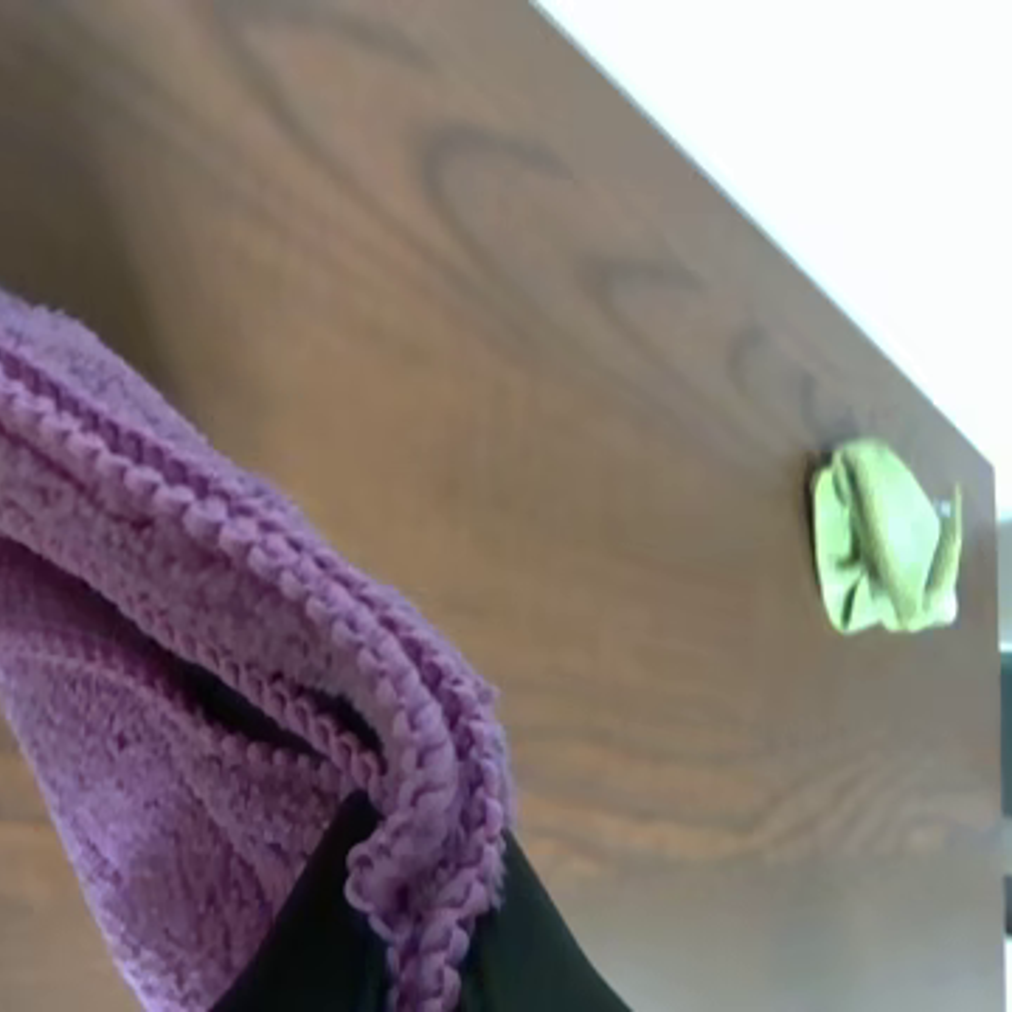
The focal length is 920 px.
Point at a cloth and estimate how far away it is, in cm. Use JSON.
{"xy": [884, 538], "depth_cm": 53.7}
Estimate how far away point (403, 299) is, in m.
0.31
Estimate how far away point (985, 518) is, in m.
0.83
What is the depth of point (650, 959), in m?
0.39
